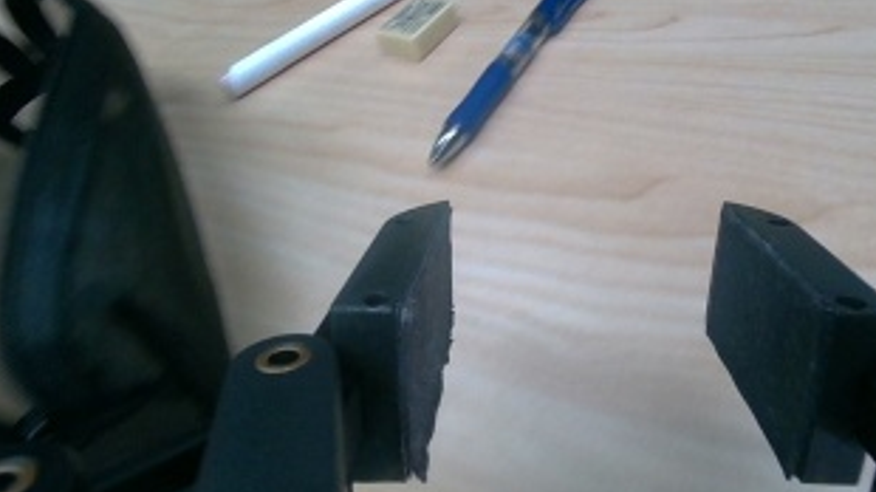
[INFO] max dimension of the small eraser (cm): 3.7
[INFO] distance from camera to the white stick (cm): 29.8
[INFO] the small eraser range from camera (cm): 27.2
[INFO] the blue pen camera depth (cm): 25.2
